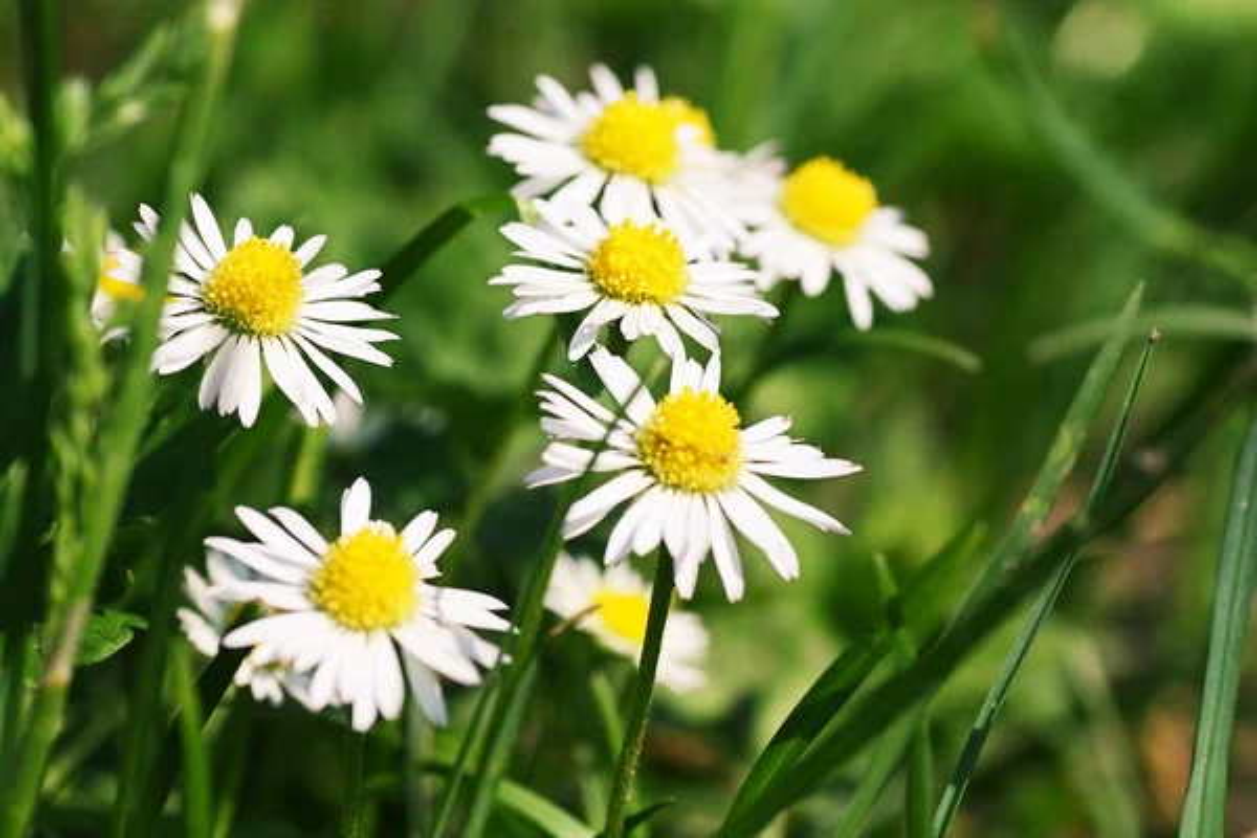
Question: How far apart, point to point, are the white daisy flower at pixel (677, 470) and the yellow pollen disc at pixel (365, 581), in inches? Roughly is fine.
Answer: 1 inch

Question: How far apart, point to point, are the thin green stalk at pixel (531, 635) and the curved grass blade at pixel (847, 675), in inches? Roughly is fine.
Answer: 1 inch

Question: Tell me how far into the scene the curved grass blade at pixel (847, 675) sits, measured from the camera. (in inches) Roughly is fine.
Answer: 7 inches

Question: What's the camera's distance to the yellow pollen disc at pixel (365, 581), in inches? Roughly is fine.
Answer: 6 inches

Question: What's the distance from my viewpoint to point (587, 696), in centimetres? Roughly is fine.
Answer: 20 centimetres

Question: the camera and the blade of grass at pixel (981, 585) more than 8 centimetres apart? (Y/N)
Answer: Y

